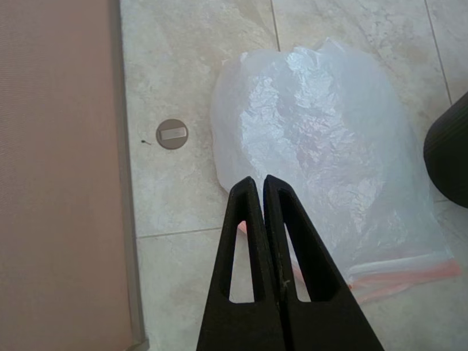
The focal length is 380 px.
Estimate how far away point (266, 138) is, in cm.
53.1
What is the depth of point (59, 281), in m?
0.380
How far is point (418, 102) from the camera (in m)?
0.723
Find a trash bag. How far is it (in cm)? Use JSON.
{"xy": [312, 128], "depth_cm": 53.9}
